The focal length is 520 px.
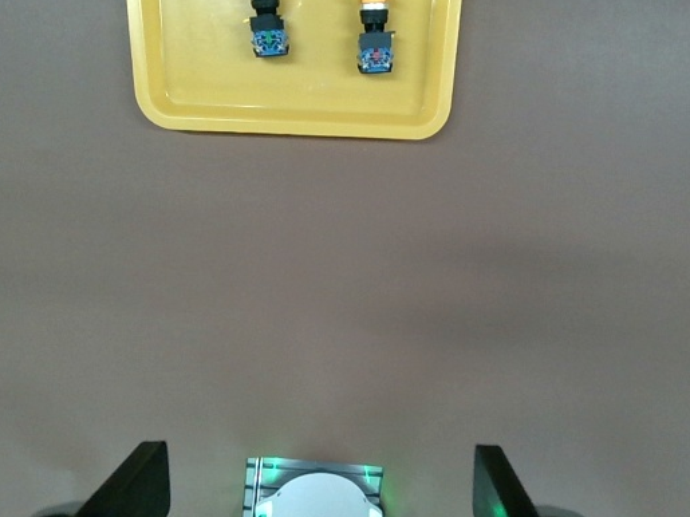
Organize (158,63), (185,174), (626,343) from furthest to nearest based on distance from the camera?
(626,343) → (185,174) → (158,63)

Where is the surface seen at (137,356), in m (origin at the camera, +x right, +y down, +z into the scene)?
(-0.269, 0.128, 0.676)

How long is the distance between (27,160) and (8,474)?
1.482ft

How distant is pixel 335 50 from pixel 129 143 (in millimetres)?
253

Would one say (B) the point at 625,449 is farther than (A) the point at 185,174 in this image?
Yes

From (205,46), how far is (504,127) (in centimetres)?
34.3

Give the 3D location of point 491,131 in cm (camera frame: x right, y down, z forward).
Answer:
(16.9, -14.6, 59.4)

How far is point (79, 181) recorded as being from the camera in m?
0.602

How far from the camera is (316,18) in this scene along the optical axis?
21.80 inches

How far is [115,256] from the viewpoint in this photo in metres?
0.632

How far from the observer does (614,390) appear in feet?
2.332

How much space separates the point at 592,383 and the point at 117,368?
0.644 m

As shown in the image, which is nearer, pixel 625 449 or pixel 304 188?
pixel 304 188

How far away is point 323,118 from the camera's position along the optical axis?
58.0cm

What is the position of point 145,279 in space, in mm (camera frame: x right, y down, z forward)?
(-244, 26, 642)

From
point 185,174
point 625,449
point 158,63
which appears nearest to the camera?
point 158,63

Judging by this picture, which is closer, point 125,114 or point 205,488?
point 125,114

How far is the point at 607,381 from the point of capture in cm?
70.5

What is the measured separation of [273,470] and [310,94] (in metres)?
0.517

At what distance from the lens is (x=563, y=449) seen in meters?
0.742

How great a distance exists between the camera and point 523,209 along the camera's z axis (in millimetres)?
624

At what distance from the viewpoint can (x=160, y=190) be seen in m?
0.608

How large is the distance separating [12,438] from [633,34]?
93.0 cm
